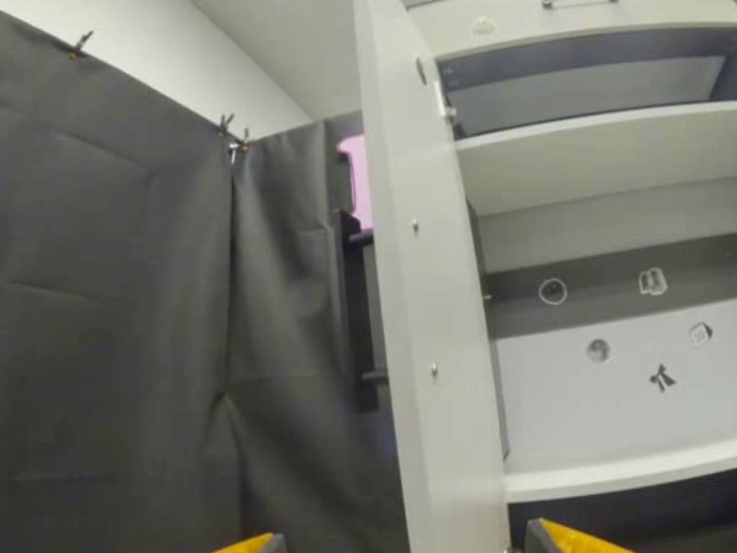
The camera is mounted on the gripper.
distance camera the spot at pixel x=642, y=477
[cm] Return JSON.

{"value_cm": 38.1}

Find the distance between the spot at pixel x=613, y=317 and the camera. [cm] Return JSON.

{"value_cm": 70.1}

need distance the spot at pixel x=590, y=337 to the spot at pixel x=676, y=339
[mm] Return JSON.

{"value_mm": 153}

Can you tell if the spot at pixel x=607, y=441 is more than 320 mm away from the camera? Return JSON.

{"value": true}

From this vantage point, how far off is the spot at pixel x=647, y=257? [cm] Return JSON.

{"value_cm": 70.4}

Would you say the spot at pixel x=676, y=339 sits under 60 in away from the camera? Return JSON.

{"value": true}

